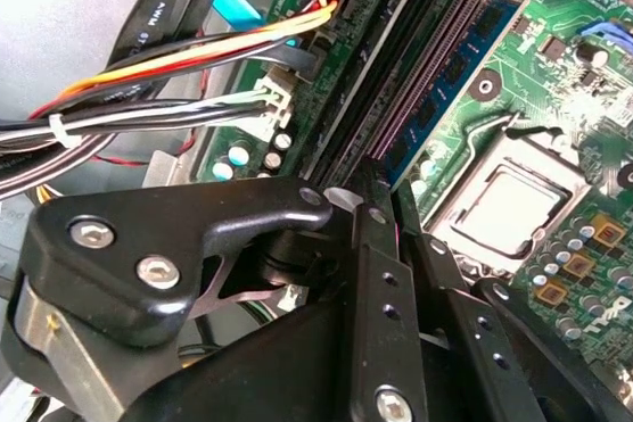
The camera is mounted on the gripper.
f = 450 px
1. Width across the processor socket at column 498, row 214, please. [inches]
2.2
